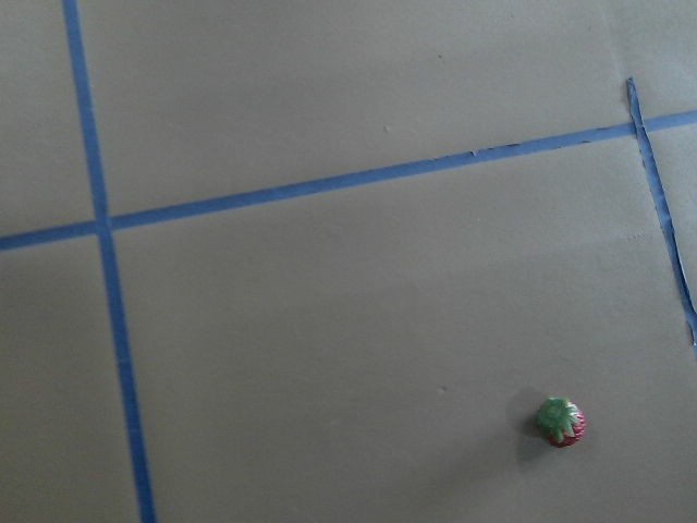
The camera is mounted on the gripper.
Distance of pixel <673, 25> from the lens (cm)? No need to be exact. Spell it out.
forty-one centimetres
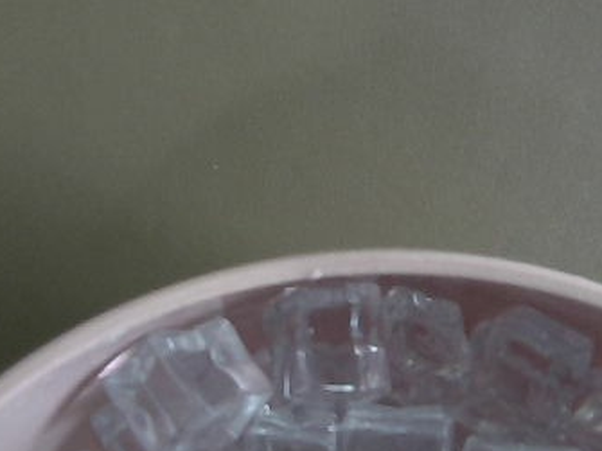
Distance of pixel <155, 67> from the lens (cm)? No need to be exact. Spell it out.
twenty-two centimetres
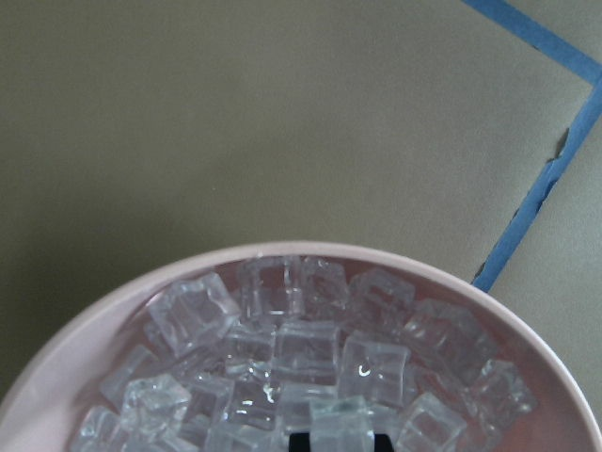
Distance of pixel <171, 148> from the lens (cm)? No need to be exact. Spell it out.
twenty-one centimetres
